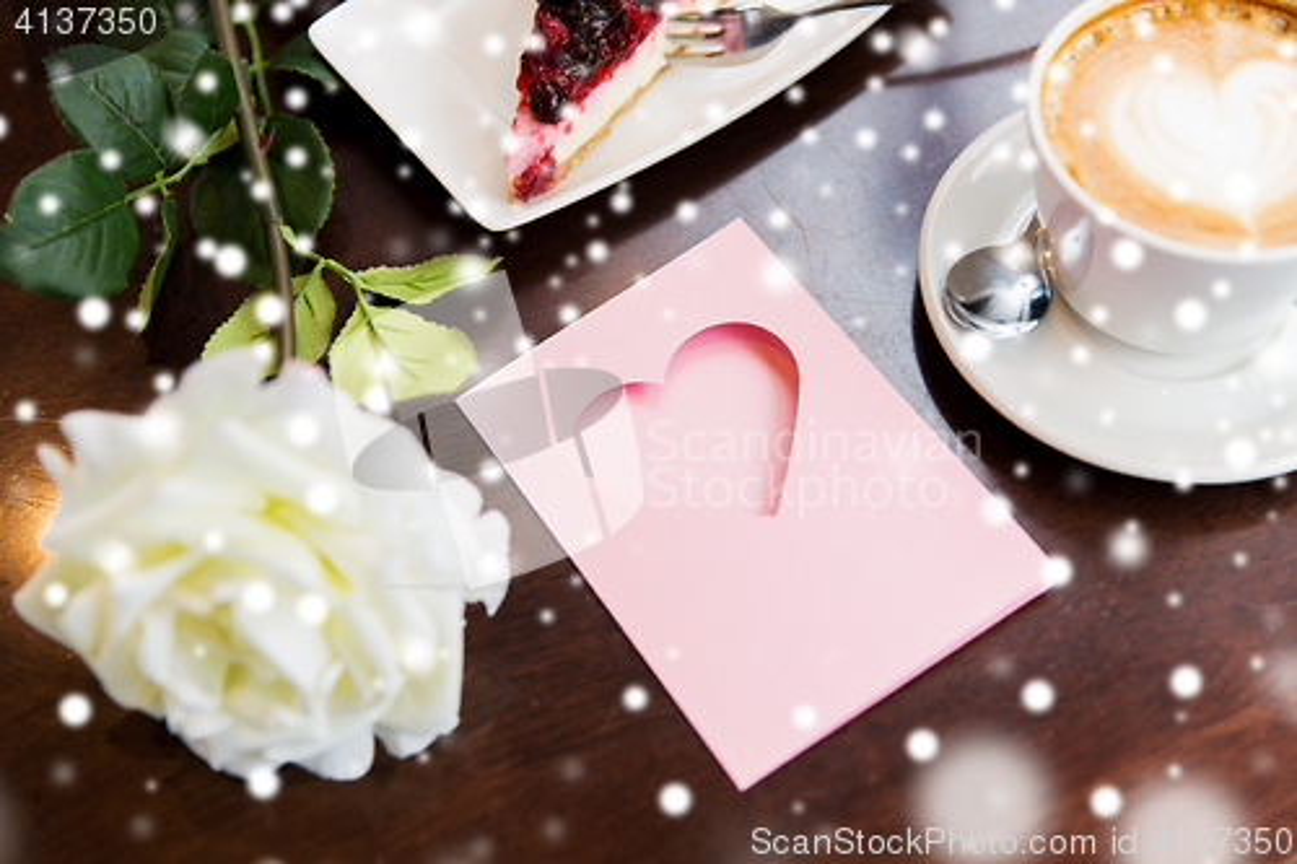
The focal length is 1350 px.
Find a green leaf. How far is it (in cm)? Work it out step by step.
Location: (291, 182)
Edges: (214, 240), (322, 141)
Size in pixels = sqrt((322 - 214)^2 + (240 - 141)^2) = 147 px
Real size ≈ 4.7 cm
Distance from the camera = focal length * real size / size in pixels = 1350 * 4.7 / 147 = 43.2 cm
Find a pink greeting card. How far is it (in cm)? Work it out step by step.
Location: (756, 499)
Edges: (569, 328), (927, 665)
Size in pixels = sqrt((927 - 569)^2 + (665 - 328)^2) = 492 px
Real size ≈ 15.0 cm
Distance from the camera = focal length * real size / size in pixels = 1350 * 15.0 / 492 = 41.2 cm
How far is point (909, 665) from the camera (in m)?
0.389
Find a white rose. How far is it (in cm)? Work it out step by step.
Location: (265, 569)
Edges: (42, 460), (463, 657)
Size in pixels = sqrt((463 - 42)^2 + (657 - 460)^2) = 465 px
Real size ≈ 10.5 cm
Distance from the camera = focal length * real size / size in pixels = 1350 * 10.5 / 465 = 30.5 cm
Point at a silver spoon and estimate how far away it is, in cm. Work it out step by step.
Location: (1002, 286)
Edges: (963, 325), (1038, 242)
Size in pixels = sqrt((1038 - 963)^2 + (325 - 242)^2) = 112 px
Real size ≈ 3.4 cm
Distance from the camera = focal length * real size / size in pixels = 1350 * 3.4 / 112 = 41.0 cm
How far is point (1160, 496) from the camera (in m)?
0.413
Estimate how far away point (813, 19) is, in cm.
50.5
